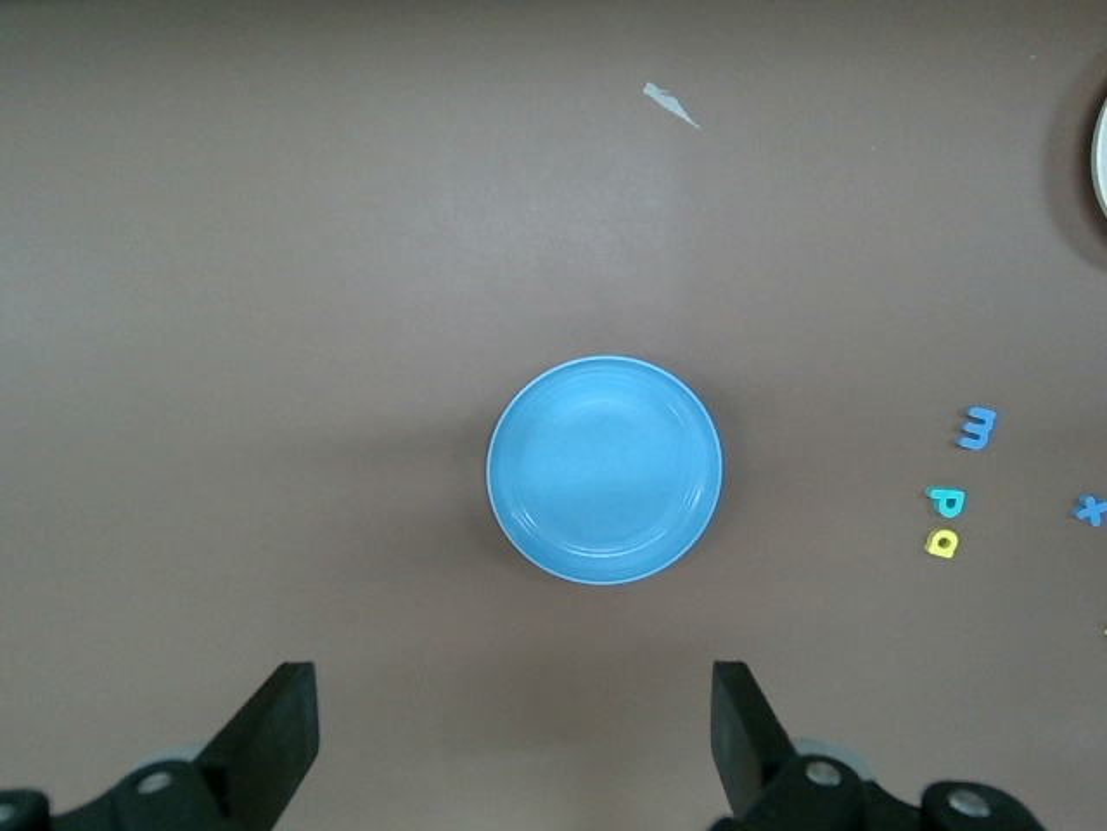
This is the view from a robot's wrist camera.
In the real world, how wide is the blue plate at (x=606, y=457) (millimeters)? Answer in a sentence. Edge to edge, the blue plate at (x=606, y=457) spans 196 mm.
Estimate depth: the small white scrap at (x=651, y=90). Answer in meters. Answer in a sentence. Along the camera's viewing axis, the small white scrap at (x=651, y=90) is 0.533 m out.
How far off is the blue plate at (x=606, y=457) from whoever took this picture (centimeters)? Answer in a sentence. The z-distance from the camera to the blue plate at (x=606, y=457) is 57.8 cm.
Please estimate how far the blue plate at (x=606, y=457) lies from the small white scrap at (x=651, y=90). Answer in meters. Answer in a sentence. The distance from the blue plate at (x=606, y=457) to the small white scrap at (x=651, y=90) is 0.301 m.
